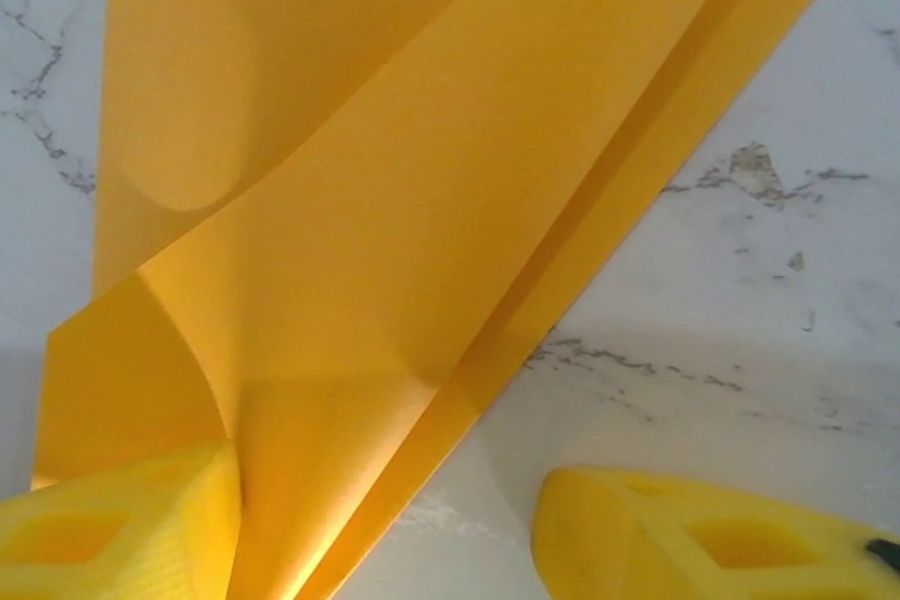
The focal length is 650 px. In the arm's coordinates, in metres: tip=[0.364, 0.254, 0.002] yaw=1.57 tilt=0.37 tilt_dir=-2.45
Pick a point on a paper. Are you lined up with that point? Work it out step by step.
Paper: at (376, 122)
Going straight down, the gripper lands at: (407, 477)
Error right in the picture ≈ -0.003 m
Error up in the picture ≈ 0.050 m
Picture right, in the arm's axes = (cos(yaw), sin(yaw)) = (cos(1.57), sin(1.57)) = (0.001, 1.000)
Picture up, in the arm's axes = (-sin(yaw), cos(yaw)) = (-1.000, 0.001)
Move = error right · picture right + error up · picture up = -0.003 · (0.001, 1.000) + 0.050 · (-1.000, 0.001) = (-0.050, -0.003) m
New position = tip + move = (0.364, 0.254) + (-0.050, -0.003) = (0.314, 0.251) m
Distance to move = √((-0.050)² + (-0.003)²) = 0.050 m
Lined up (within 0.02 m)? 0.050 ≥ 0.02, so no
